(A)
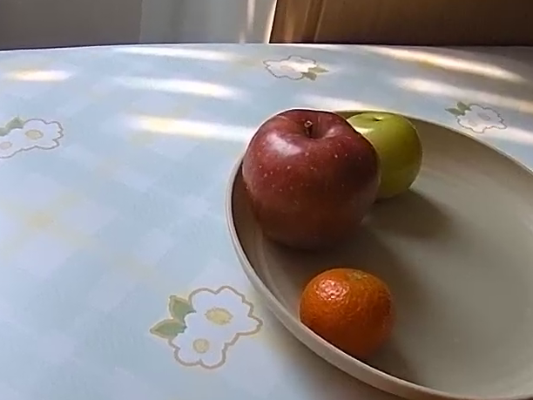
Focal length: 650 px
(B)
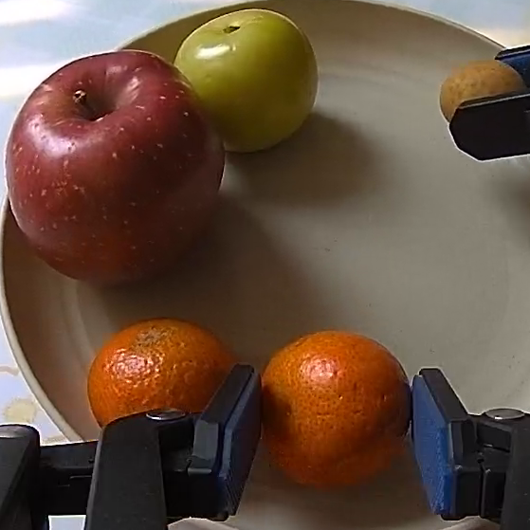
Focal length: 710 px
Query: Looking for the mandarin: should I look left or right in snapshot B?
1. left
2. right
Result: 1. left
